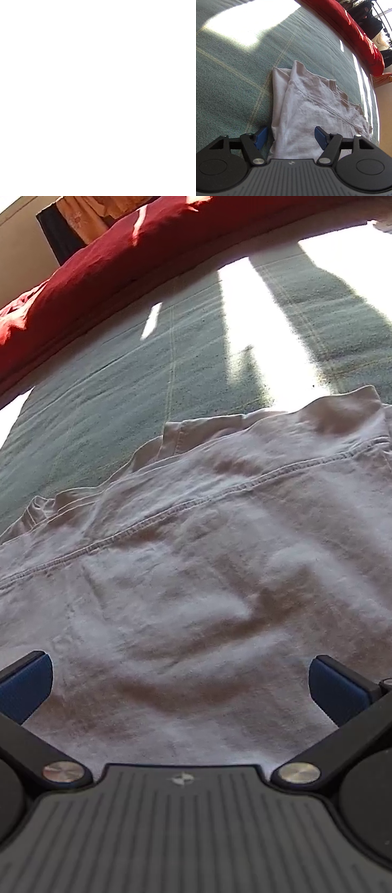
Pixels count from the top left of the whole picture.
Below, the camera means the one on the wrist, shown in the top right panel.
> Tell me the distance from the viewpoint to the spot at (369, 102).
56.4 centimetres
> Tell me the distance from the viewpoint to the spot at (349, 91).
37.0 centimetres
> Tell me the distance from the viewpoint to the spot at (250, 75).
16.1 centimetres
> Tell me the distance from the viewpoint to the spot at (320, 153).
18.2 centimetres
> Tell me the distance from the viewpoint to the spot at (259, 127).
14.5 centimetres
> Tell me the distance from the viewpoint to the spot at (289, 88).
18.3 centimetres
